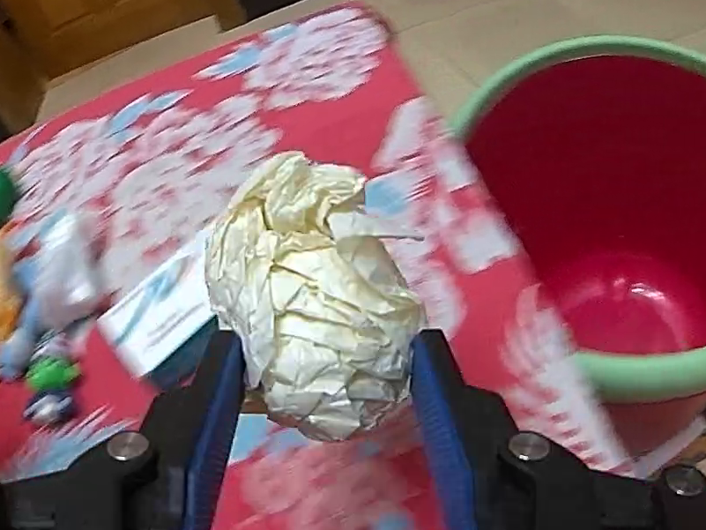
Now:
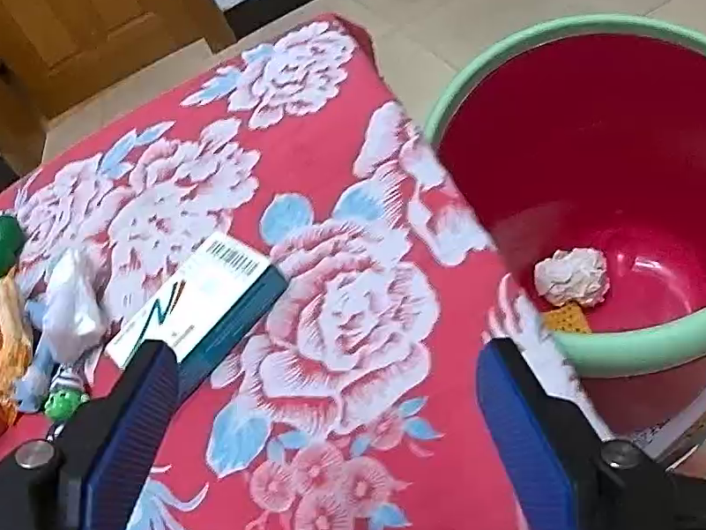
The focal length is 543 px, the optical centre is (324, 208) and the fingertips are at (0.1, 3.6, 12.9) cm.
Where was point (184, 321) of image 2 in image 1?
[188, 302]
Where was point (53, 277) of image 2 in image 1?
[47, 238]
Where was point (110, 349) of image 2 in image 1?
[104, 321]
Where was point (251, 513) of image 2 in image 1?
[245, 510]
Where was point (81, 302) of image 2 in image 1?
[76, 268]
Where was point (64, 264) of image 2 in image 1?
[61, 226]
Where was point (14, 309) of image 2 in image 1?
[3, 267]
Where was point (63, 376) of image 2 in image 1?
[50, 345]
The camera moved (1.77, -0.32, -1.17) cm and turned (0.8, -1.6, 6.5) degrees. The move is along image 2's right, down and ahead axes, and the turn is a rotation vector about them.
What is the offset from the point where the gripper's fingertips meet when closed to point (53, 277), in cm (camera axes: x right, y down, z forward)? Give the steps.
Match in image 1: (47, 238)
Lens distortion: too large to triangulate
Estimated depth ≈ 30.5 cm
Right of the camera ≈ -16.9 cm
Down from the camera ≈ 4.3 cm
From the fingertips = (right, down, depth) − fingertips = (-16.9, 4.3, 30.5) − (0.1, 3.6, 12.9) = (-17.0, 0.7, 17.6) cm
If I closed now, would that point be between the fingertips? no
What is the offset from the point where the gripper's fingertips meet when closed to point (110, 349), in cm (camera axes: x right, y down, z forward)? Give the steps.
Match in image 1: (104, 321)
Lens distortion: too large to triangulate
Estimated depth ≈ 25.4 cm
Right of the camera ≈ -10.9 cm
Down from the camera ≈ 7.2 cm
From the fingertips = (right, down, depth) − fingertips = (-10.9, 7.2, 25.4) − (0.1, 3.6, 12.9) = (-11.0, 3.6, 12.5) cm
If I closed now, would that point be between the fingertips? no
